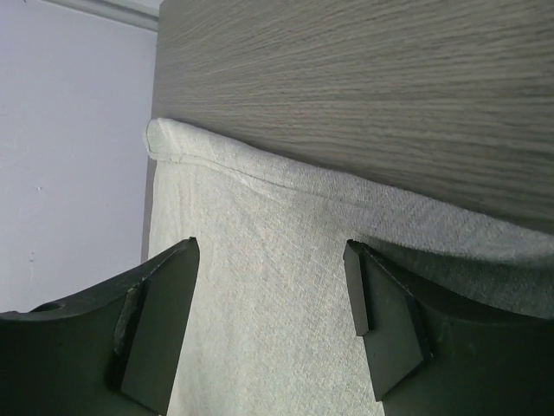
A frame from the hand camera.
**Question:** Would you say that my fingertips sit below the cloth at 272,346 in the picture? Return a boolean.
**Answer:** false

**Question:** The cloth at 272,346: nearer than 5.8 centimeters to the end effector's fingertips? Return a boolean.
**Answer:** false

